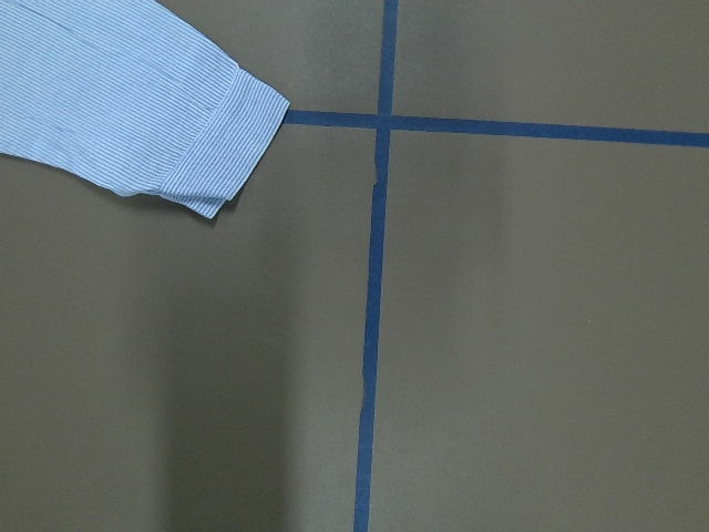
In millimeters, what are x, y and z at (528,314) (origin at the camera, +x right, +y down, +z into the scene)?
(122, 35, 360)

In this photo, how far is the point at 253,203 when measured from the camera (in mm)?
362

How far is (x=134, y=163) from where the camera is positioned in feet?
1.174

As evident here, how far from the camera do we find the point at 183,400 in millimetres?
355

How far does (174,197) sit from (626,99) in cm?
32.8

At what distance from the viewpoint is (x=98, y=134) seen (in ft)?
1.191

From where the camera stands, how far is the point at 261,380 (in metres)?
0.356

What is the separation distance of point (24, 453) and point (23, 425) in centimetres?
2.0

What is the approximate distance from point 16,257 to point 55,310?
4.7cm

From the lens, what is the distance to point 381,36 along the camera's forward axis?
36.8 centimetres

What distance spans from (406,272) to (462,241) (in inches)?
1.80

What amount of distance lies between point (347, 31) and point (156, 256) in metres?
0.210

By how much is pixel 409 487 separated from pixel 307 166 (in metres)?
0.234

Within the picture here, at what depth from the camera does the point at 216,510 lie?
352mm

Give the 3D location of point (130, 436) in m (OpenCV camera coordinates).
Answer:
(-0.156, 0.119, 0.354)

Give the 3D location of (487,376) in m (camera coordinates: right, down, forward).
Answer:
(0.092, 0.078, 0.358)

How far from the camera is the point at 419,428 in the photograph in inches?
14.01

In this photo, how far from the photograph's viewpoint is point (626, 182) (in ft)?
1.196
